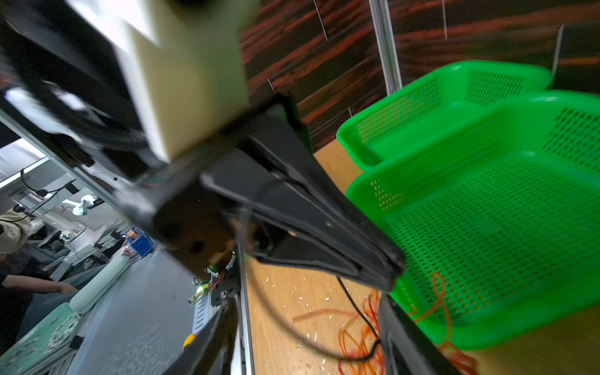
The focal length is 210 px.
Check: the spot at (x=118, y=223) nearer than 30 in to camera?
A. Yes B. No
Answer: B
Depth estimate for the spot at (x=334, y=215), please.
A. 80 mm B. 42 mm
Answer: A
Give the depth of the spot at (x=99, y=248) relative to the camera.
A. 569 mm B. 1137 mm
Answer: B
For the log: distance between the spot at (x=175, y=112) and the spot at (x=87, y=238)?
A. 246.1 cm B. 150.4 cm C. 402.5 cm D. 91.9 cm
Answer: B
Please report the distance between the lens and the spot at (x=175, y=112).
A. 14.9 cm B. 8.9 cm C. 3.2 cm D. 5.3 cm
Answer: B
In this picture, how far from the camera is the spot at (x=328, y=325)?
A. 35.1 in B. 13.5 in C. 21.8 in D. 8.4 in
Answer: B
